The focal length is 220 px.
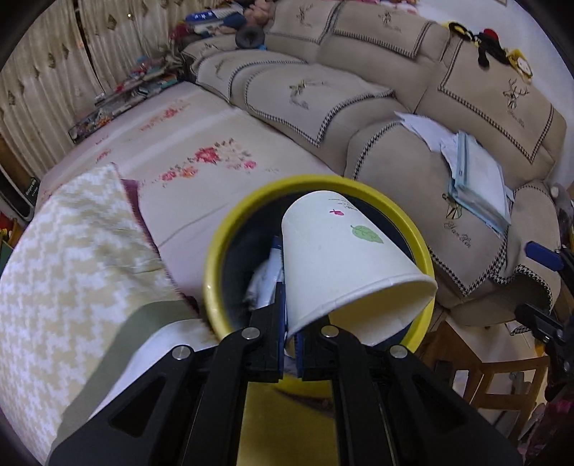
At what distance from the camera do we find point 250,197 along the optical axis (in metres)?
0.233

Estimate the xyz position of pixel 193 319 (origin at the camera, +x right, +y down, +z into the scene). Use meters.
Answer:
(-0.074, 0.066, 0.157)

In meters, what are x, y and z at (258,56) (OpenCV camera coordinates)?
(-0.179, -1.170, 1.074)

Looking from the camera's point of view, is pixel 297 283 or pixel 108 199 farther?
pixel 108 199

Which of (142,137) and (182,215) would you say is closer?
(182,215)

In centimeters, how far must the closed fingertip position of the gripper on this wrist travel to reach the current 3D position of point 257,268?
15.4

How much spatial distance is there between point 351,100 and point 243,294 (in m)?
0.819

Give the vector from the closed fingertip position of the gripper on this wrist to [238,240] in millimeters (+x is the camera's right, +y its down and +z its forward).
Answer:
(-49, -31, 100)

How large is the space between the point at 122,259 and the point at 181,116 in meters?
1.435

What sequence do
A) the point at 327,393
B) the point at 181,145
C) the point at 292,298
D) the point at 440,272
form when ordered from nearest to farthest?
the point at 292,298 < the point at 327,393 < the point at 440,272 < the point at 181,145

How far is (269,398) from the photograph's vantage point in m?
0.122

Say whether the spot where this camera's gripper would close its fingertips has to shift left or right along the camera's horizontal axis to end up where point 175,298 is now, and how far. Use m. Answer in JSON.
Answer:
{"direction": "left", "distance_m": 0.093}

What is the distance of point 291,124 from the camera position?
0.867 meters

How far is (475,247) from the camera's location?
48.5cm

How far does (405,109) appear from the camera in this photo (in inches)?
33.44

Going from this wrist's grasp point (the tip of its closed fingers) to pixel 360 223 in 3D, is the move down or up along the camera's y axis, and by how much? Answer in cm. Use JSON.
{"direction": "up", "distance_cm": 4.1}

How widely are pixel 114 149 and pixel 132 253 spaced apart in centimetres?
149.7

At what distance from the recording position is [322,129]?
29.76 inches

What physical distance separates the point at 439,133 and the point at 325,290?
0.936 m

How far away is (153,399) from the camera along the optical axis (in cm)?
4.2

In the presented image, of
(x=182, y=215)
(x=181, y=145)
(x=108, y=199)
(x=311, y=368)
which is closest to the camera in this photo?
(x=311, y=368)

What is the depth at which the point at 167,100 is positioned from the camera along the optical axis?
135.8 centimetres

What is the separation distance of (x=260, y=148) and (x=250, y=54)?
0.832 m

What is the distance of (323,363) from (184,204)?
87.9 centimetres

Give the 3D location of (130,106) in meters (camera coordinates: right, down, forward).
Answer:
(-1.420, -1.187, 1.371)

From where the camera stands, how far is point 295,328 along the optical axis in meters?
0.079

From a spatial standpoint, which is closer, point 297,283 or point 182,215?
point 297,283
